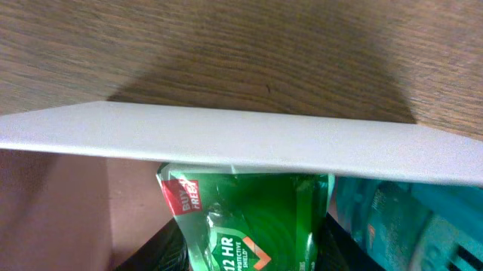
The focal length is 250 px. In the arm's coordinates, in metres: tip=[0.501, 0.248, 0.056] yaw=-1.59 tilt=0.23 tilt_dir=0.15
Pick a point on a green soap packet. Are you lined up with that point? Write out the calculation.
Green soap packet: pixel (249, 218)
Going straight down, the gripper lands at: (238, 224)
Gap right in the picture ~ 0.004 m
Gap up in the picture ~ 0.015 m
Picture right, in the arm's axes = (cos(yaw), sin(yaw)) = (cos(-1.59), sin(-1.59)) = (-0.019, -1.000)
Picture up, in the arm's axes = (-sin(yaw), cos(yaw)) = (1.000, -0.019)
Move = gap right * picture right + gap up * picture up = 0.004 * (-0.019, -1.000) + 0.015 * (1.000, -0.019) = (0.015, -0.004) m
New position = tip + move = (0.501, 0.248) + (0.015, -0.004) = (0.516, 0.244) m
Length of the move = sqrt(0.015**2 + (-0.004)**2) = 0.016 m
Lined up (within 0.02 m)? 0.016 < 0.02, so yes
